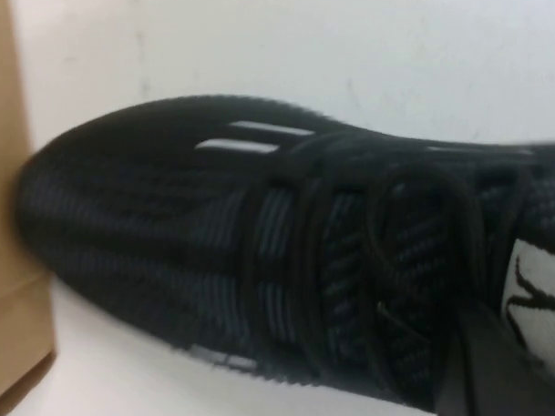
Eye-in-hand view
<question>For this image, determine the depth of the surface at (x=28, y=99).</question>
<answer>~22.0 centimetres</answer>
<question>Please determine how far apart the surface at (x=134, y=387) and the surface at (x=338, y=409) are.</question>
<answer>~9.2 centimetres</answer>
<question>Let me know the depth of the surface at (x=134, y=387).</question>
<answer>~24.8 centimetres</answer>
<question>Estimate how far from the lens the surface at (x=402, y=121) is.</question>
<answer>~21.6 centimetres</answer>
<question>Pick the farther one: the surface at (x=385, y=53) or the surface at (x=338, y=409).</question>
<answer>the surface at (x=338, y=409)</answer>
